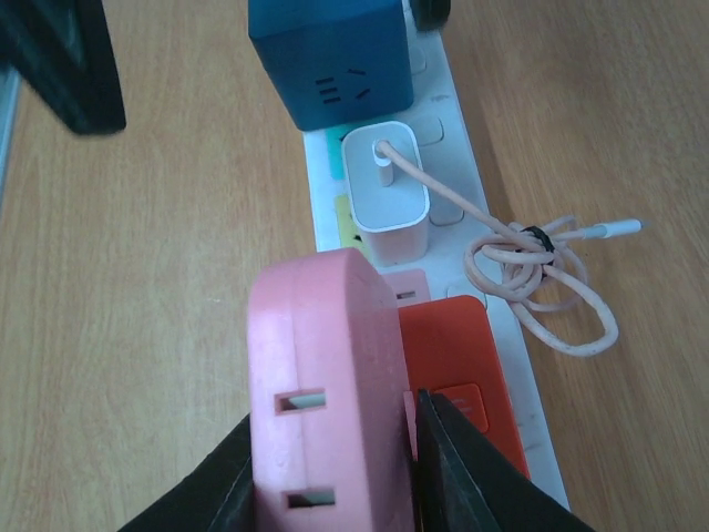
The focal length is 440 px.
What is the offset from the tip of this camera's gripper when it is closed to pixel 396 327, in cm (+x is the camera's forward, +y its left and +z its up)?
(0.3, -0.9, 1.9)

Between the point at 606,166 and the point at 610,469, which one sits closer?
the point at 610,469

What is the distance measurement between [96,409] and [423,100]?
22.5cm

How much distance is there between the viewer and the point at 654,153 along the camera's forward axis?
0.215 m

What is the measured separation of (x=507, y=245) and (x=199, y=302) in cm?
16.1

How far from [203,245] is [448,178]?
13.5 cm

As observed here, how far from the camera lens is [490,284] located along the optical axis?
0.388 ft

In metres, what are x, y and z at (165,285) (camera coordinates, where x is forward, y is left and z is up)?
(0.236, 0.101, -0.012)

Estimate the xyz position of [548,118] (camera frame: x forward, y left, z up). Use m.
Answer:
(0.231, -0.105, 0.077)

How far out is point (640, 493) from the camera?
0.172 metres

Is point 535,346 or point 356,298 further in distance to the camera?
point 535,346

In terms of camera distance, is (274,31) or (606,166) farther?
(606,166)

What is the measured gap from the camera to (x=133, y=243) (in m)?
0.248

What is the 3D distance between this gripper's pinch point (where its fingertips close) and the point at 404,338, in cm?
2.9

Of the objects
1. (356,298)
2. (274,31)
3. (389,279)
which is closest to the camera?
(356,298)

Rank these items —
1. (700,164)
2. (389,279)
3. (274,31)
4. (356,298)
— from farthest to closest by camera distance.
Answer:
1. (700,164)
2. (389,279)
3. (274,31)
4. (356,298)

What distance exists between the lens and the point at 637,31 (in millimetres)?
239

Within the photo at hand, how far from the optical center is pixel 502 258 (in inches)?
5.00

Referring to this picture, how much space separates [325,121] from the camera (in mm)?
208

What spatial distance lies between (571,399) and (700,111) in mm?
162

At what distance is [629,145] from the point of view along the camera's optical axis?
218 mm

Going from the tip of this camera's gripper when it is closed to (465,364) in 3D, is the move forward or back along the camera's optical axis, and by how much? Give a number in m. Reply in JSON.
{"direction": "forward", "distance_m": 0.017}

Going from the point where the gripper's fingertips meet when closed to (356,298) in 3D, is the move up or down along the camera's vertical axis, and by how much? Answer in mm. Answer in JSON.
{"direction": "up", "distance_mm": 28}

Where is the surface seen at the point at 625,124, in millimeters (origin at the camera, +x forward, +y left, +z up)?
(223, -142, 71)

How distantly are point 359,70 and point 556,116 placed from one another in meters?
0.117

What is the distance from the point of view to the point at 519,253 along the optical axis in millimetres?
131

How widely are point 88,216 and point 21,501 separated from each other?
0.152 meters
